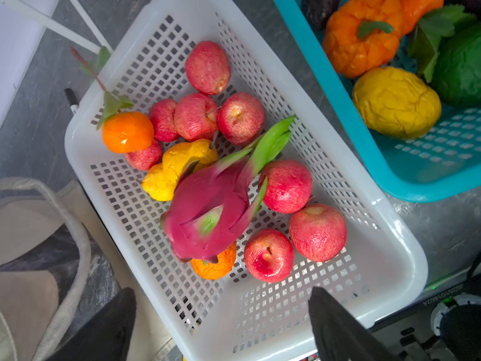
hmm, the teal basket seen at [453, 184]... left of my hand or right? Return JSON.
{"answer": "right"}
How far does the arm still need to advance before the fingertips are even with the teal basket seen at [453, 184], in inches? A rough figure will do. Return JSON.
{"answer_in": 3}
